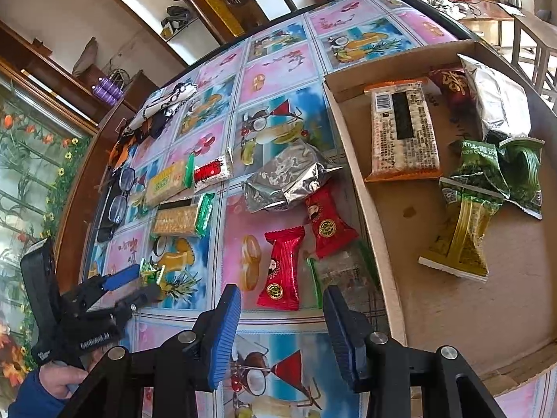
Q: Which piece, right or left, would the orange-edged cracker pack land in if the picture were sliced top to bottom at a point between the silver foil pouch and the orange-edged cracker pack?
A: right
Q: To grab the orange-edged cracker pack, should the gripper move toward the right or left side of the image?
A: right
